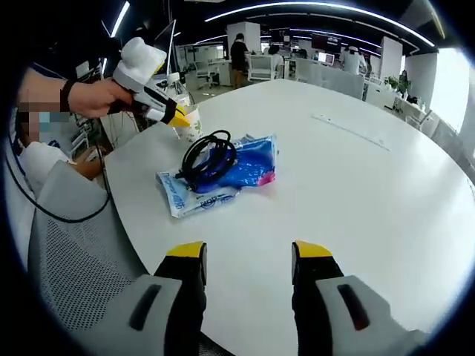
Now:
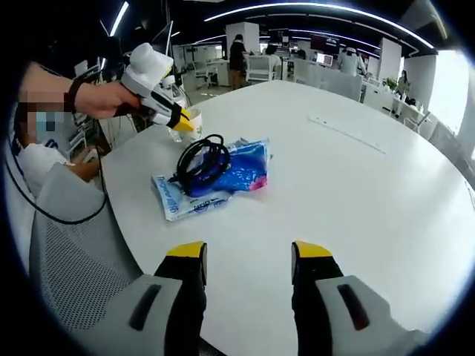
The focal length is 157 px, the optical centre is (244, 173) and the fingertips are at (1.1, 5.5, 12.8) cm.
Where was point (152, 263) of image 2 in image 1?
[155, 262]
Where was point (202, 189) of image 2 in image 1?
[208, 185]
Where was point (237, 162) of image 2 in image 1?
[244, 158]
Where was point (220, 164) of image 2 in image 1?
[227, 159]
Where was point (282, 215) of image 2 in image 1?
[289, 211]
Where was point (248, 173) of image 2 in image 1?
[255, 168]
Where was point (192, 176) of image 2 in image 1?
[198, 172]
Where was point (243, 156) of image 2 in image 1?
[249, 152]
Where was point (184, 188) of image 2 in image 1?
[190, 184]
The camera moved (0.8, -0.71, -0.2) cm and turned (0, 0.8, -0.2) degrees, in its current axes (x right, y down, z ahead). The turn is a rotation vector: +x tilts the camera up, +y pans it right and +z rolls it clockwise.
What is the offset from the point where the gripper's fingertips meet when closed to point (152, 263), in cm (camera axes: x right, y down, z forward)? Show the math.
Same point in image 1: (155, 262)
Lens distortion: too large to triangulate
Estimated depth ≈ 16.8 cm
Right of the camera ≈ -13.2 cm
Down from the camera ≈ 13.0 cm
Offset = (right, down, depth) − fingertips = (-13.2, 13.0, 16.8) − (1.1, 5.5, 12.8) = (-14.3, 7.5, 4.0) cm
Between the fingers? no
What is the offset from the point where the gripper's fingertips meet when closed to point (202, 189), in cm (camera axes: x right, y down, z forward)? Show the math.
Same point in image 1: (208, 185)
Lens distortion: small
Without the rotation = (208, 185) rotated by (0, -0.8, 0.2) degrees = (206, 185)
Disparity in x = 206 − 202 = 4 px, too small to triangulate
Estimated depth ≈ 25.5 cm
Right of the camera ≈ -7.1 cm
Down from the camera ≈ 2.7 cm
Offset = (right, down, depth) − fingertips = (-7.1, 2.7, 25.5) − (1.1, 5.5, 12.8) = (-8.2, -2.8, 12.7) cm
Between the fingers? no
